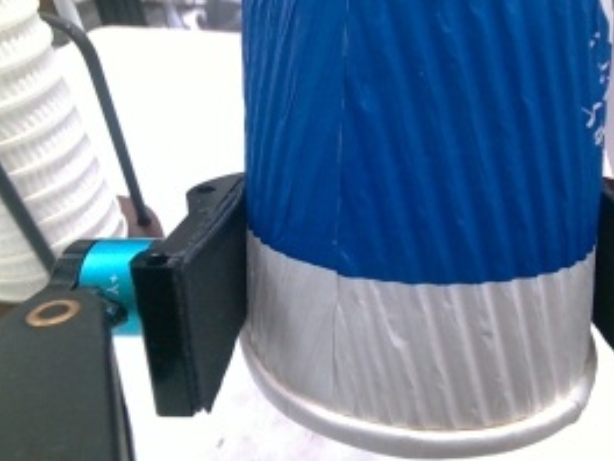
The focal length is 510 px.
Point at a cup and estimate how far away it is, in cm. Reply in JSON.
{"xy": [422, 157], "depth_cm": 6.9}
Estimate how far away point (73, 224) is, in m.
0.24
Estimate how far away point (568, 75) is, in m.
0.07
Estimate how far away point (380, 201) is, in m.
0.07
